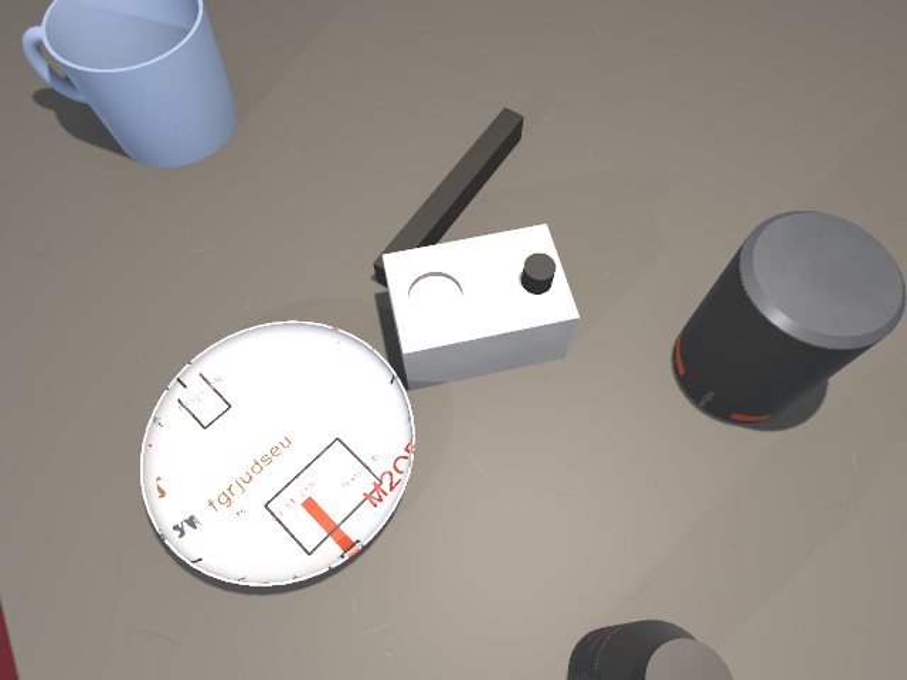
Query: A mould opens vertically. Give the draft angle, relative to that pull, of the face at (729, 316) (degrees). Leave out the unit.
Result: 0
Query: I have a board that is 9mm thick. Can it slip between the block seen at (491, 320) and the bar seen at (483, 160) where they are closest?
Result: Nope
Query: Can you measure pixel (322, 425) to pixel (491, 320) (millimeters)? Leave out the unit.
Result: 116
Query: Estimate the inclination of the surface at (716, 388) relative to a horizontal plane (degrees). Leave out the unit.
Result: 90
